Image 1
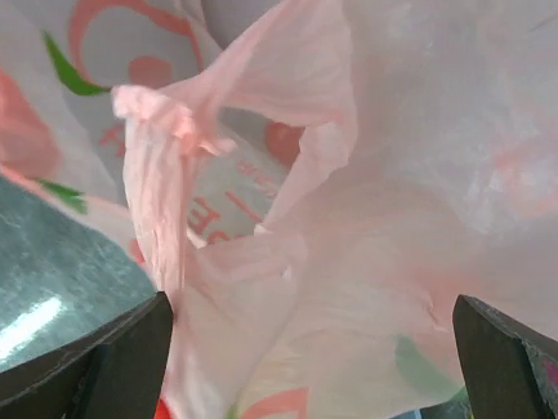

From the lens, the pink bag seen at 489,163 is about 26 centimeters away.
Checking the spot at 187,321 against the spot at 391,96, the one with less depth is the spot at 187,321.
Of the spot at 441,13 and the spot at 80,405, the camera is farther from the spot at 441,13.
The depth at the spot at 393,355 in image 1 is 23 centimeters.
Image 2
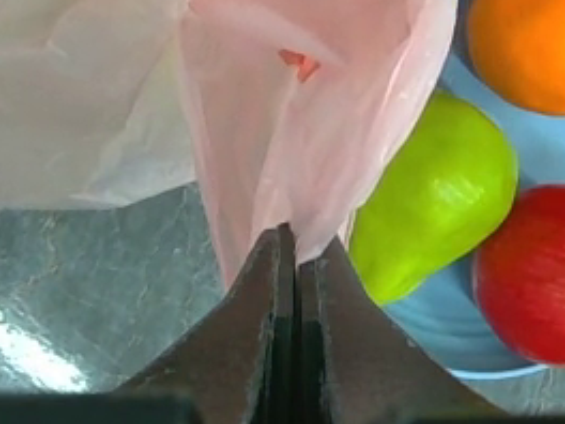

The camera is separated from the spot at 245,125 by 17 centimeters.
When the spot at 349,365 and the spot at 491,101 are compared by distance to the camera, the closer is the spot at 349,365.
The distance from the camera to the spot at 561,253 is 33 centimeters.
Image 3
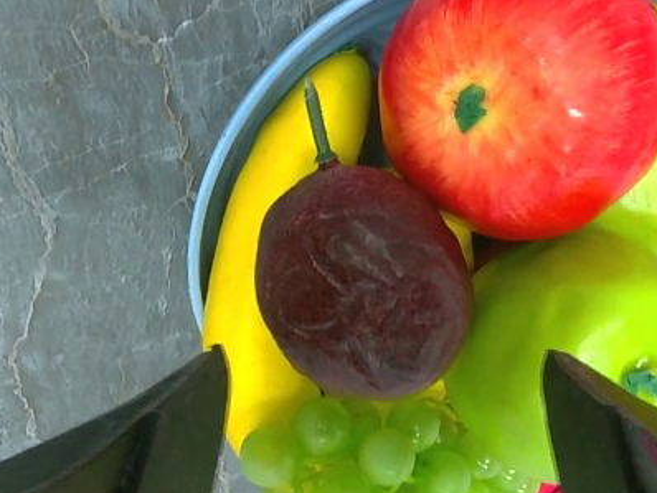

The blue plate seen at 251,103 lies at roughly 18 centimeters from the camera.
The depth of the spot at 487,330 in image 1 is 12 centimeters.
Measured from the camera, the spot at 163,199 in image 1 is 15 centimeters away.
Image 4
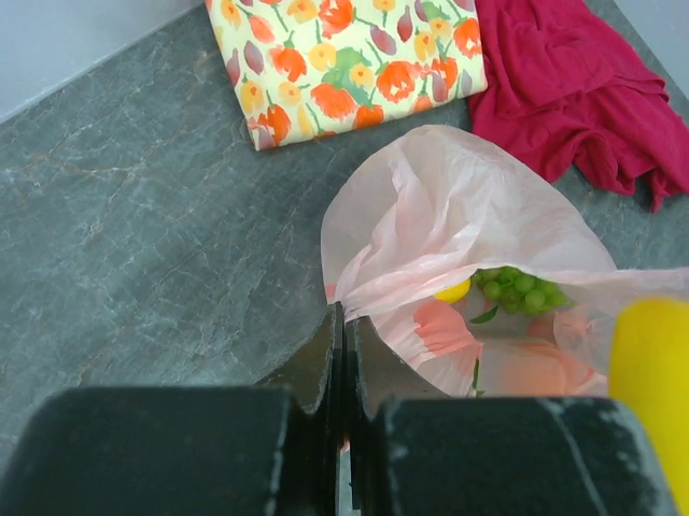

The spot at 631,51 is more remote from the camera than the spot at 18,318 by 18 centimeters.
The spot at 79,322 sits 36 centimeters from the camera.
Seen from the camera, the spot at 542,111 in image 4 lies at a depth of 48 centimeters.
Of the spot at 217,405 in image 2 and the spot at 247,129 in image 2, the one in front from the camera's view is the spot at 217,405 in image 2.
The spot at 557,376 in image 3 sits 13 centimeters from the camera.
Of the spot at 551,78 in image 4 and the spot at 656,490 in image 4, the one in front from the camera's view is the spot at 656,490 in image 4.
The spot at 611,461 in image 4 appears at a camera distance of 3 centimeters.
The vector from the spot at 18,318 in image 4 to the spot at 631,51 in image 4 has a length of 73 centimeters.
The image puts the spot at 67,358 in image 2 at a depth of 36 centimeters.
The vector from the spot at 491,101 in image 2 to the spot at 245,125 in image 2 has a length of 24 centimeters.
